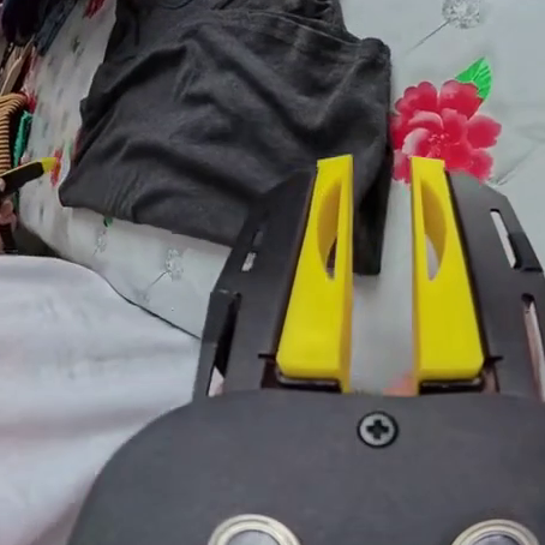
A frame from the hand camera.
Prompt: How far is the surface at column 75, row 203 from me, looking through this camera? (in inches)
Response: 23.5 inches

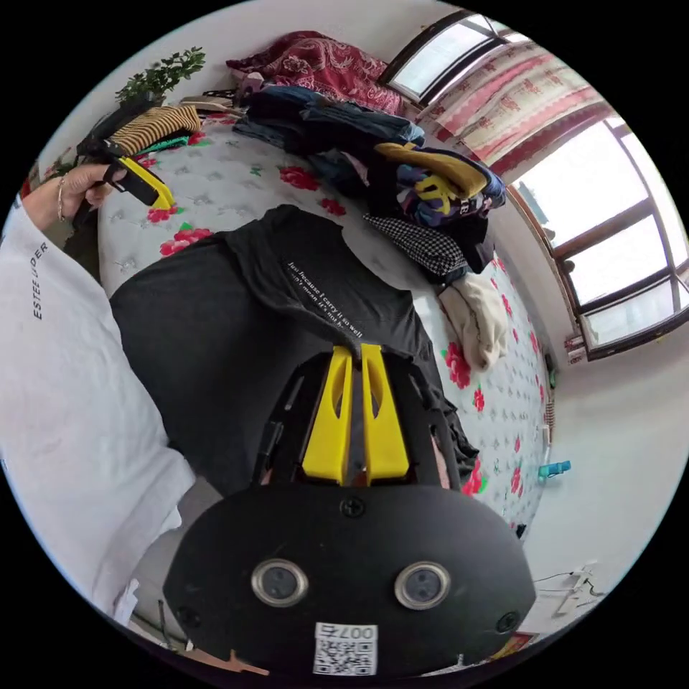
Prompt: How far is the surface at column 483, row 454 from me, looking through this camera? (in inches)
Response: 23.8 inches

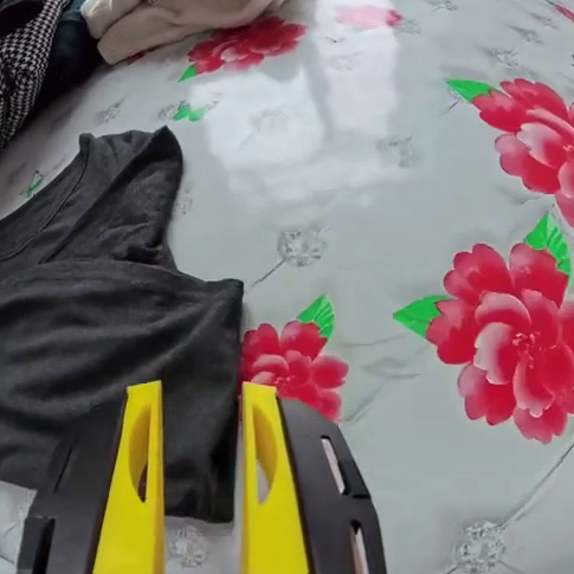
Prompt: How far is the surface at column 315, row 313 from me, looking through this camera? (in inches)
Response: 10.1 inches

